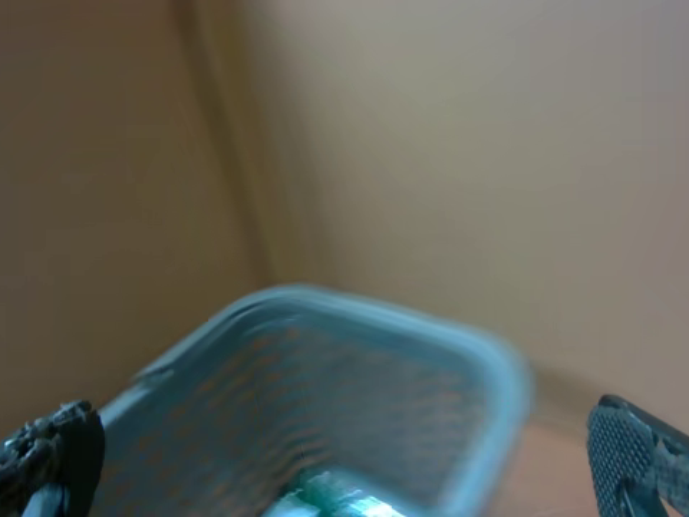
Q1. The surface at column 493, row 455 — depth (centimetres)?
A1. 30.0 centimetres

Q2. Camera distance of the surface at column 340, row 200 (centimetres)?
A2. 64.8 centimetres

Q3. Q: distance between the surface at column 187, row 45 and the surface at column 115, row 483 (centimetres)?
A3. 48.1 centimetres

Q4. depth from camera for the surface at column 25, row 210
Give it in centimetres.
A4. 45.8 centimetres

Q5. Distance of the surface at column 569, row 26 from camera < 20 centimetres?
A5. No

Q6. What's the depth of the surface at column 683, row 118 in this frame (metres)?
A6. 0.361 metres

